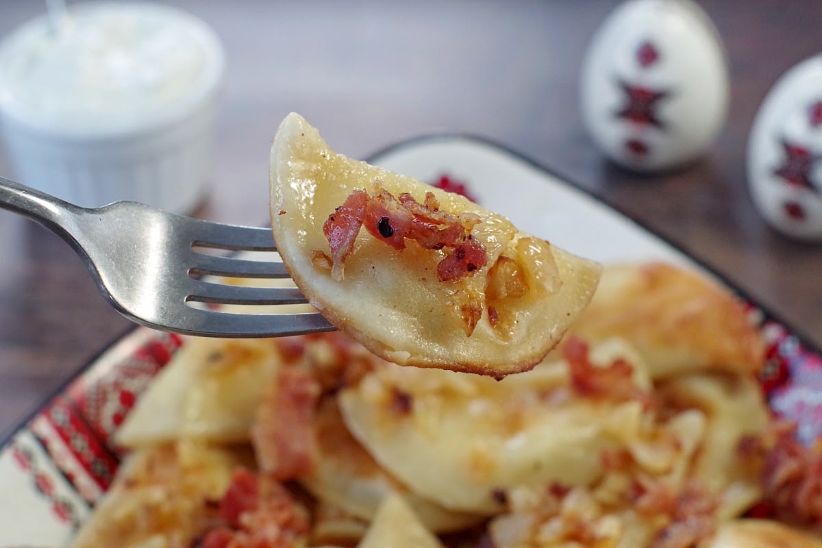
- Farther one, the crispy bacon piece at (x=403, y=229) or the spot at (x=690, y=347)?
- the spot at (x=690, y=347)
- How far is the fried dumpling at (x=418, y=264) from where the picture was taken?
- 28.8 centimeters
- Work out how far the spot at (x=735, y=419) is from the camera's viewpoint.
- 41.6 centimeters
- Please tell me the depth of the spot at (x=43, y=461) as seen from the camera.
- 39.4 centimeters
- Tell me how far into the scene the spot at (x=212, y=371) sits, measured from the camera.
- 40.8 centimeters
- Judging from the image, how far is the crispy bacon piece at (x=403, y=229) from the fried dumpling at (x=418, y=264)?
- 1.4 centimeters
